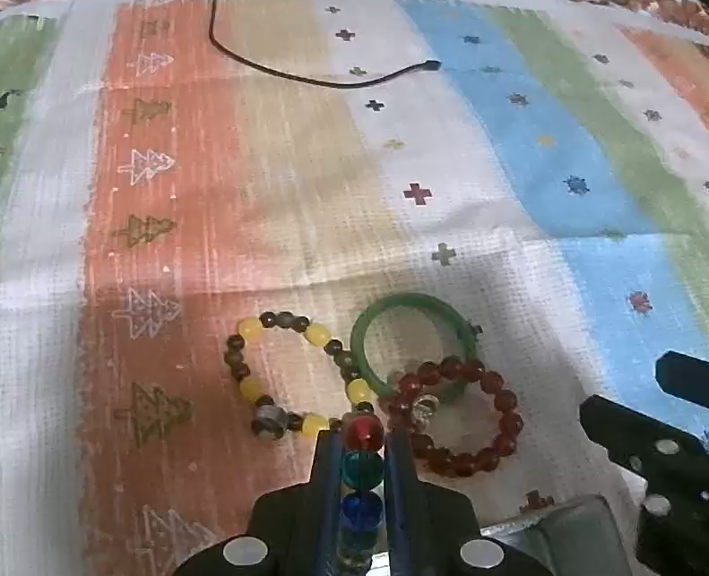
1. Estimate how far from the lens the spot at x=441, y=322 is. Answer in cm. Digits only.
33.0
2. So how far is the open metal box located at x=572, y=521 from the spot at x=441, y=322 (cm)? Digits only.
15.0
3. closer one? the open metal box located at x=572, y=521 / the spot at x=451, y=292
open metal box located at x=572, y=521
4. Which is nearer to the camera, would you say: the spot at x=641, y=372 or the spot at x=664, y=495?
spot at x=664, y=495
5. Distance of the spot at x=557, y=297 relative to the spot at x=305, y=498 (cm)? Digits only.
29.6
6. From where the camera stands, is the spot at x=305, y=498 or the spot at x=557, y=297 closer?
spot at x=305, y=498
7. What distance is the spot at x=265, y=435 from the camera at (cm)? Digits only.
27.3
